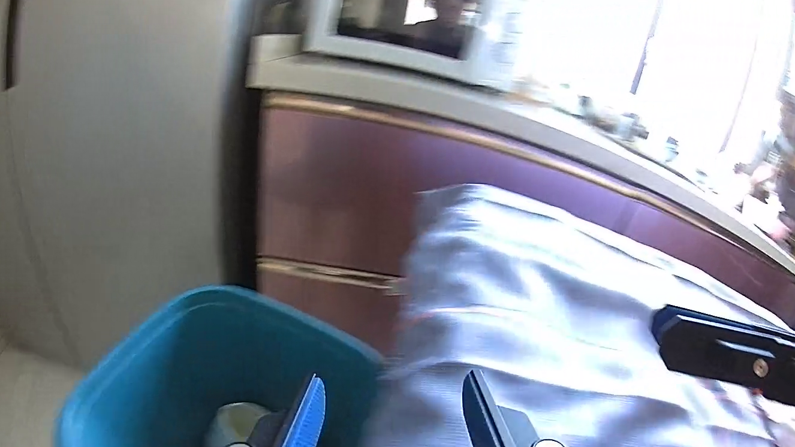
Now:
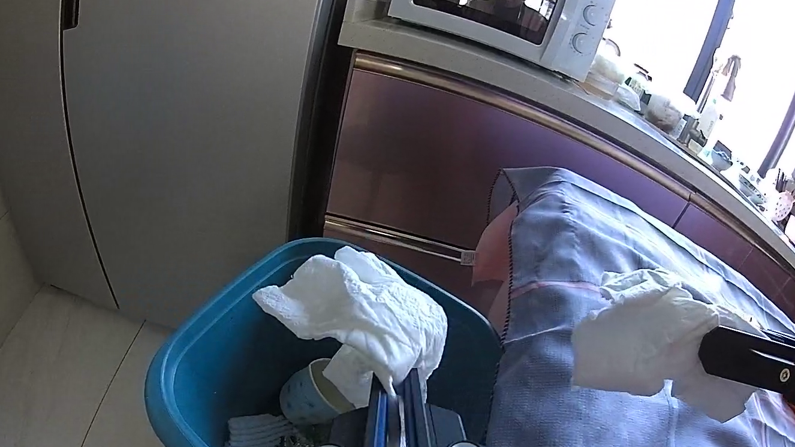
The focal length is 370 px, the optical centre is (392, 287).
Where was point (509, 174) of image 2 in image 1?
[424, 197]
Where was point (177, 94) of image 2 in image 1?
[106, 149]
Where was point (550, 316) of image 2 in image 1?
[430, 348]
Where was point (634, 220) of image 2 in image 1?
[554, 228]
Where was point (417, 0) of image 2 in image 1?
[335, 31]
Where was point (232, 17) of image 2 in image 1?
[148, 69]
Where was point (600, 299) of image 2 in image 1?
[493, 323]
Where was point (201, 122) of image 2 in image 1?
[130, 176]
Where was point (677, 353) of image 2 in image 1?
moved
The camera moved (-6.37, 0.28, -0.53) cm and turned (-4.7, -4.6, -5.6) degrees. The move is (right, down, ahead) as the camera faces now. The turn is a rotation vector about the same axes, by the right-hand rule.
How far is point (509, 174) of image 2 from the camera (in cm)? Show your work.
Match in image 1: (424, 197)
Lens distortion: too large to triangulate
Estimated depth: about 46.6 cm
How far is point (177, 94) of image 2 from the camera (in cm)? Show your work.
Match in image 1: (106, 149)
Lens distortion: too large to triangulate
Estimated depth: about 45.2 cm
